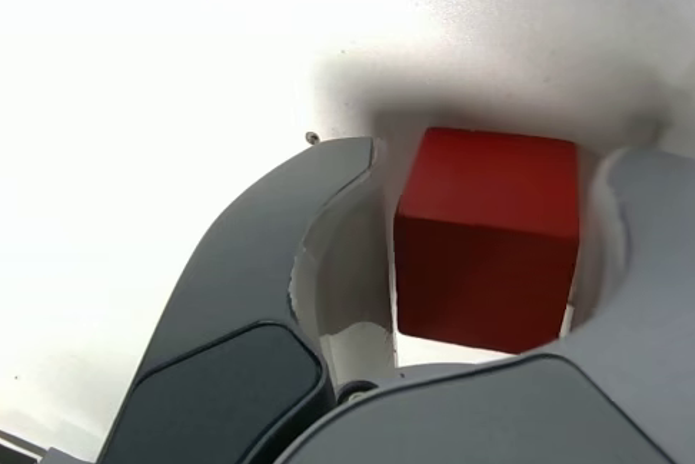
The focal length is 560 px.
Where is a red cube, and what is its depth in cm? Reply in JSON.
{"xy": [486, 226], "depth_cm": 11.5}
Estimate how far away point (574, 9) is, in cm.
12.5
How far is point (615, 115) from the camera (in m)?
0.137
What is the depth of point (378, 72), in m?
0.147
